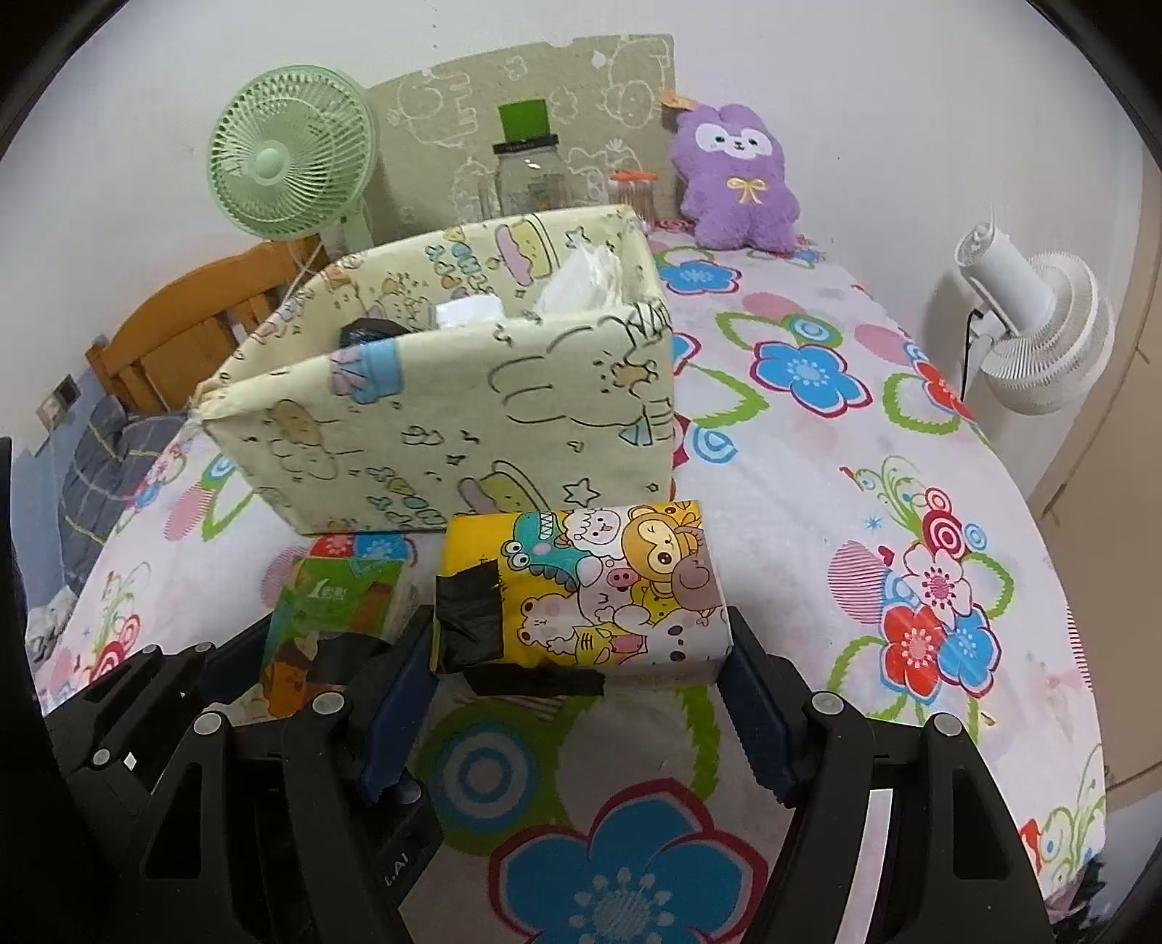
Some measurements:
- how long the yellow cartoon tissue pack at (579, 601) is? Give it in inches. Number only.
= 2.8
